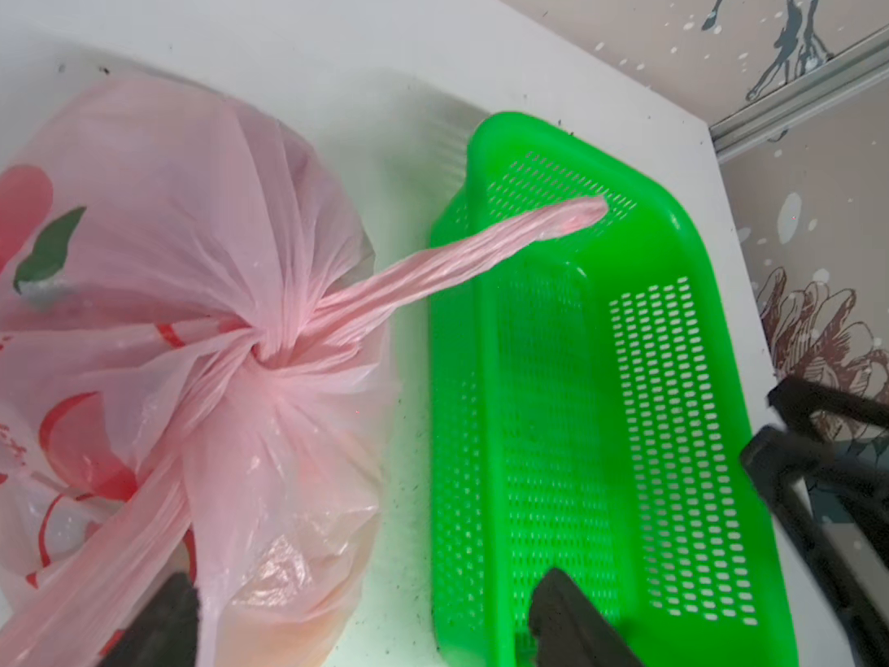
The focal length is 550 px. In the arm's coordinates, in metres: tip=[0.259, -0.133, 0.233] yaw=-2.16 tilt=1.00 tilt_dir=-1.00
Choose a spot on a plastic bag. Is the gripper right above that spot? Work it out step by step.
Plastic bag: pixel (151, 367)
Where the gripper would land: (118, 563)
Offset right in the picture: about -0.022 m (as if seen from straight overhead; perspective puts the point's pixel right of the landing spot)
Offset up in the picture: about 0.056 m
Picture right, in the arm's axes = (cos(yaw), sin(yaw)) = (cos(-2.16), sin(-2.16)) = (-0.556, -0.831)
Picture up, in the arm's axes = (-sin(yaw), cos(yaw)) = (0.831, -0.556)
Move = offset right * picture right + offset up * picture up = -0.022 * (-0.556, -0.831) + 0.056 * (0.831, -0.556) = (0.059, -0.013) m
New position = tip + move = (0.259, -0.133) + (0.059, -0.013) = (0.318, -0.146) m
Length of the move = sqrt(0.059^2 + (-0.013)^2) = 0.060 m
Lined up (within 0.02 m)? 0.060 >= 0.02, so no
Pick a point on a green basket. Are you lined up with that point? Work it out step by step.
Green basket: pixel (590, 425)
Where the gripper would land: (118, 563)
Offset right in the picture: about 0.364 m
Offset up in the picture: about 0.093 m
Picture right, in the arm's axes = (cos(yaw), sin(yaw)) = (cos(-2.16), sin(-2.16)) = (-0.556, -0.831)
Picture up, in the arm's axes = (-sin(yaw), cos(yaw)) = (0.831, -0.556)
Move = offset right * picture right + offset up * picture up = 0.364 * (-0.556, -0.831) + 0.093 * (0.831, -0.556) = (-0.125, -0.354) m
New position = tip + move = (0.259, -0.133) + (-0.125, -0.354) = (0.134, -0.487) m
Length of the move = sqrt((-0.125)^2 + (-0.354)^2) = 0.375 m
Lined up (within 0.02 m)? 0.375 >= 0.02, so no
